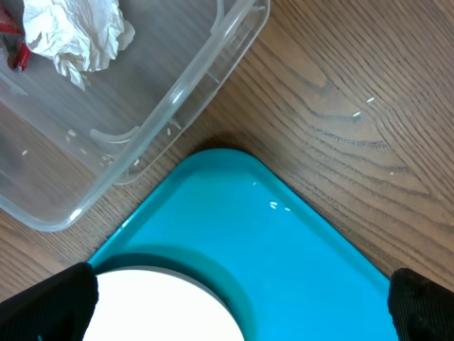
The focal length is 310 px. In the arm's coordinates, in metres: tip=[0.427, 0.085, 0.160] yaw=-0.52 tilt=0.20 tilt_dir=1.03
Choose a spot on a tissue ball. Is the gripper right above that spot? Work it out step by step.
Tissue ball: at (74, 33)
Spot straight below the gripper: (243, 163)
Offset right in the image ≈ -0.105 m
Offset up in the image ≈ 0.091 m
Image right, in the arm's axes = (cos(yaw), sin(yaw)) = (cos(-0.52), sin(-0.52)) = (0.868, -0.497)
Image up, in the arm's axes = (-sin(yaw), cos(yaw)) = (0.497, 0.868)
Move = offset right · image right + offset up · image up = -0.105 · (0.868, -0.497) + 0.091 · (0.497, 0.868) = (-0.046, 0.131) m
Goal = tip + move = (0.427, 0.085) + (-0.046, 0.131) = (0.381, 0.216) m
Distance to move = √((-0.046)² + 0.131²) = 0.139 m
Lined up (within 0.02 m)? 0.139 ≥ 0.02, so no
